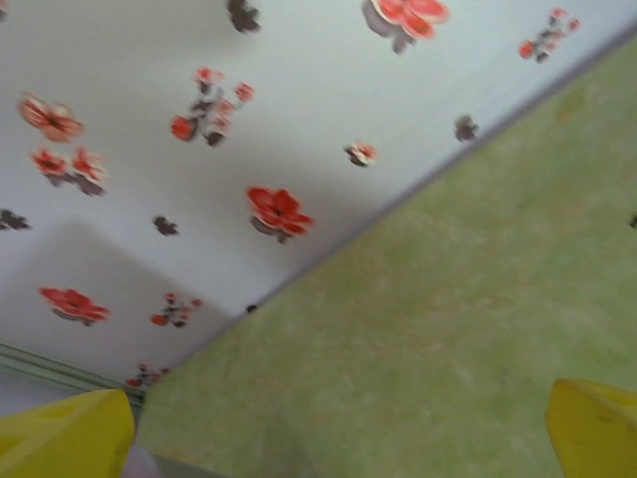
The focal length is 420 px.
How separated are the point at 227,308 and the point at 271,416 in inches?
10.08

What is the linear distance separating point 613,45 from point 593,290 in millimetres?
327

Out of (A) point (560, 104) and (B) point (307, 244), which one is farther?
(B) point (307, 244)

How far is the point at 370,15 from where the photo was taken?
470 millimetres

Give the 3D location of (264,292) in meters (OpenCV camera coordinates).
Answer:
(-0.098, 0.096, 0.763)

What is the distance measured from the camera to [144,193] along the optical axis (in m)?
0.611

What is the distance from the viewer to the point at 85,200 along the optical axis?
0.612 meters

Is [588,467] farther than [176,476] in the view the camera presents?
No

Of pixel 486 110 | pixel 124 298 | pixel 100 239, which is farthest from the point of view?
pixel 124 298

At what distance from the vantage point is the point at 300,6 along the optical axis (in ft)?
1.513

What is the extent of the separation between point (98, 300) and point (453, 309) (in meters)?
0.617

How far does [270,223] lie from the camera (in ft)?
2.165

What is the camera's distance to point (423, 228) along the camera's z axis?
562 mm

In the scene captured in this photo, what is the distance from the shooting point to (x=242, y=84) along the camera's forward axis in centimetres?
51.5

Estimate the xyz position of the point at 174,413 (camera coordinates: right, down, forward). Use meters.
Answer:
(-0.270, 0.327, 0.784)

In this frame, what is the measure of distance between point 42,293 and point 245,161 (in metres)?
0.452

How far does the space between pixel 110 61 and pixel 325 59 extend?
0.250m

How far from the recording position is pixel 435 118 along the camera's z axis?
21.90 inches

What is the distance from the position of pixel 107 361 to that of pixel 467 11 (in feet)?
2.935

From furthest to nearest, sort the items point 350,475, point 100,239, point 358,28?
point 100,239 > point 358,28 > point 350,475

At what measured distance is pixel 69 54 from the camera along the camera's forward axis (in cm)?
48.2

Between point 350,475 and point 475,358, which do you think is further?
point 350,475

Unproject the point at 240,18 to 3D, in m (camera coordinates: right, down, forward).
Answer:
(-0.086, -0.245, 0.466)
